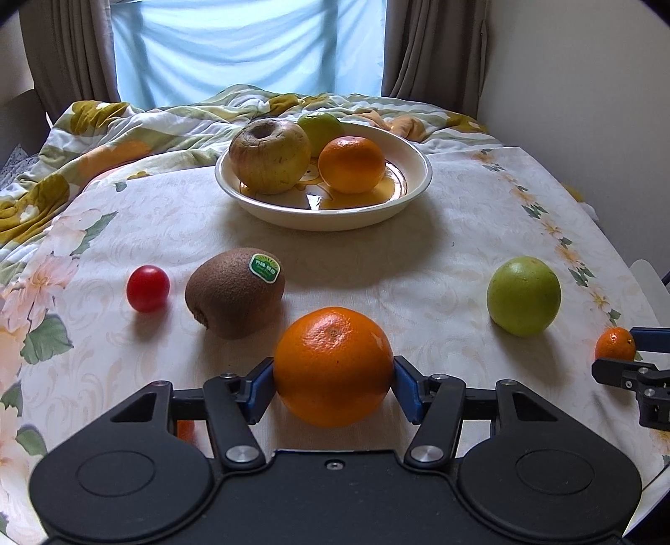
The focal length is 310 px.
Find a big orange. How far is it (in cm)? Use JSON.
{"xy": [333, 364], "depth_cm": 11.5}
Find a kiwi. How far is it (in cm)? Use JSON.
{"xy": [235, 291], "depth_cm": 15.6}
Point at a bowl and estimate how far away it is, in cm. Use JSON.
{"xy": [323, 214], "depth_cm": 20.1}
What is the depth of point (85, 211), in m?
0.268
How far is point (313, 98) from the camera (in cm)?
99.4
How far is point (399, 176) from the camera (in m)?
0.288
